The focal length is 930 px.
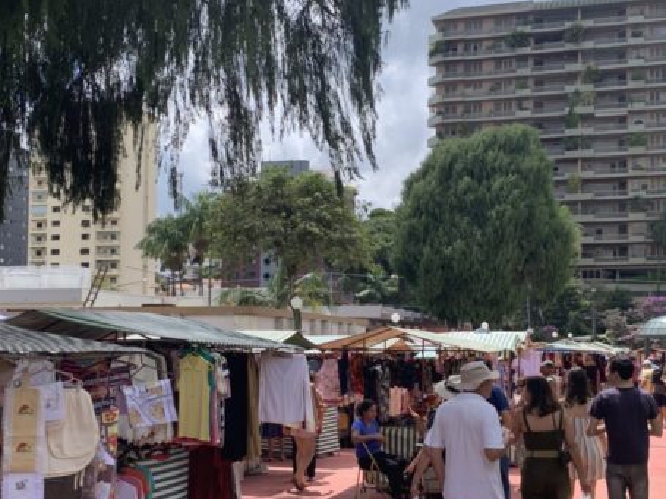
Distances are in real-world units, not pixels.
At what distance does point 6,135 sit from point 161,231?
42.7m

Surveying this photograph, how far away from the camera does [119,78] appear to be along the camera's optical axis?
10.2 metres

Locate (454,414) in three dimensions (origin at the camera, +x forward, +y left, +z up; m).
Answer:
(5.93, -0.78, -1.06)

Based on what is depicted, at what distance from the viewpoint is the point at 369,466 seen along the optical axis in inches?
438

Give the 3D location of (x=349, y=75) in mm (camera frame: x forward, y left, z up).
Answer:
(10032, -173, 1848)

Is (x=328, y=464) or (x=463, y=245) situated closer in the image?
(x=328, y=464)

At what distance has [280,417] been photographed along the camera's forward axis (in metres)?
10.8

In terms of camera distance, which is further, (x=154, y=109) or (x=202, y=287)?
(x=202, y=287)

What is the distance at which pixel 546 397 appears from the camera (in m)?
6.75

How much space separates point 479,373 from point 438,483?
4.34ft

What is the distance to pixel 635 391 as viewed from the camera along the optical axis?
293 inches

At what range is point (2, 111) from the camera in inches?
415

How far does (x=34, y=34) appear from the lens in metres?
8.67

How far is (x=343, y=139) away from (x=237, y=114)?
46.3 inches

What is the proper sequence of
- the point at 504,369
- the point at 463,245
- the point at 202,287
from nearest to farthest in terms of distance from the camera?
the point at 504,369, the point at 463,245, the point at 202,287

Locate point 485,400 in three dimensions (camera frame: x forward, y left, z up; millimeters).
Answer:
(6258, -1033, -1023)

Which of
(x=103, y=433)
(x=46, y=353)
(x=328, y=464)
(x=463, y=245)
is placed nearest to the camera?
(x=46, y=353)

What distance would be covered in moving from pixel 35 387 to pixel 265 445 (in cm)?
931

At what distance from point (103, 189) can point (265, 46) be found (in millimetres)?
3277

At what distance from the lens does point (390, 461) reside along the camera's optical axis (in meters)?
10.8

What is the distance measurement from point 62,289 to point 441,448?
4238cm

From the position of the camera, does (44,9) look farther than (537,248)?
No

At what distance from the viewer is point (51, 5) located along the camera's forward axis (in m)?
8.00
